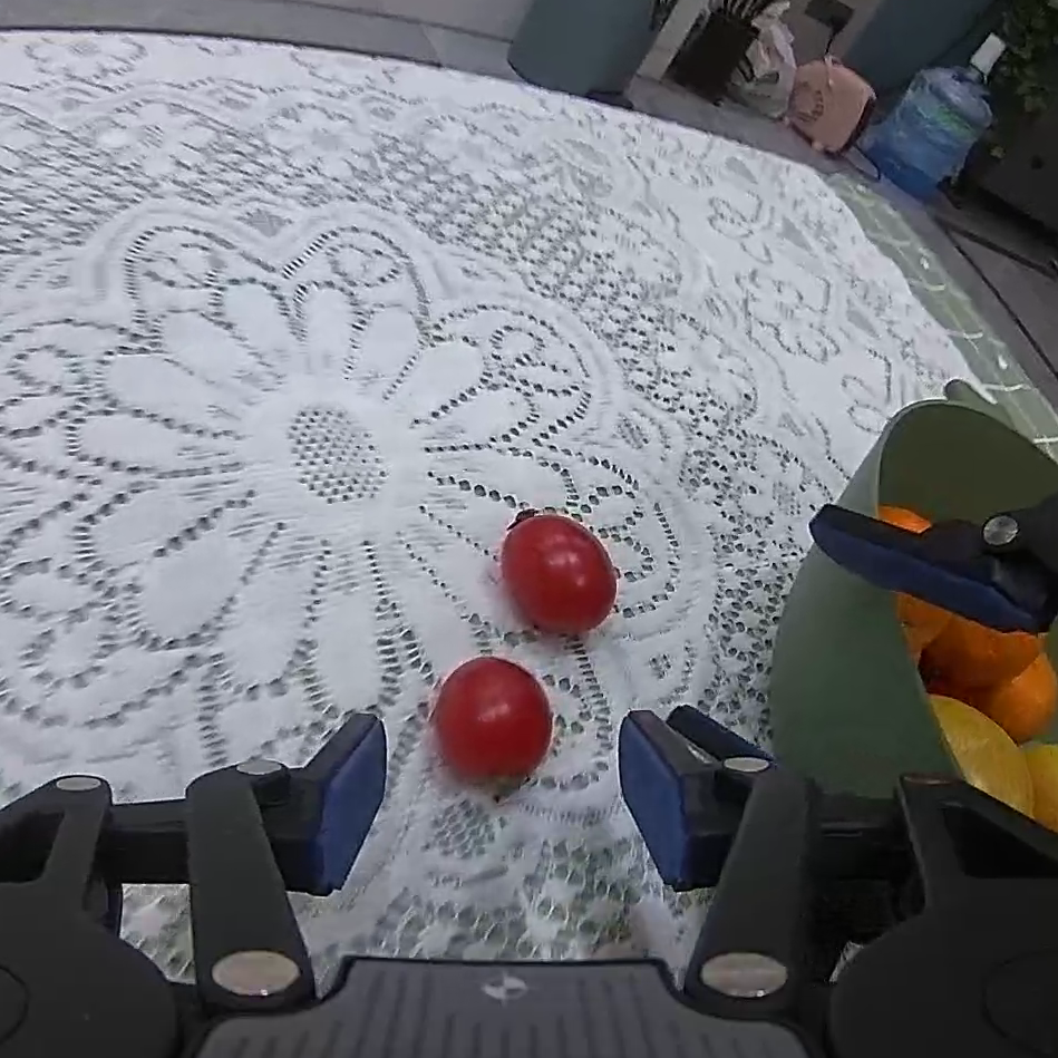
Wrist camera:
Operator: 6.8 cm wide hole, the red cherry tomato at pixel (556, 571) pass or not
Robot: Yes
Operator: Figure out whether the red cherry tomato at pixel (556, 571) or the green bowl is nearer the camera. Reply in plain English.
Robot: In the comparison between the green bowl and the red cherry tomato at pixel (556, 571), the closer to the camera is the green bowl.
